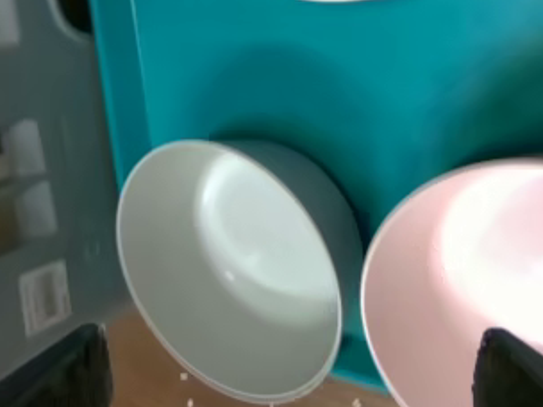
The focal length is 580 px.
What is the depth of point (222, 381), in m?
0.27
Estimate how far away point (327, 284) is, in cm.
27.6
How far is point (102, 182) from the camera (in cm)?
32.0
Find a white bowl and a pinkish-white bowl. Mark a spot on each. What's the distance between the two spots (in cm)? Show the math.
White bowl: pixel (236, 234), depth ~ 30.1 cm
Pinkish-white bowl: pixel (531, 247), depth ~ 22.1 cm
Gap in the image plane ~ 12.0 cm
Depth gap = 30.1 - 22.1 = 8.0 cm
Straight-line distance = sqrt(gap in the image plane**2 + depth gap**2) = sqrt(12.0**2 + 8.0**2) = 14.4 cm
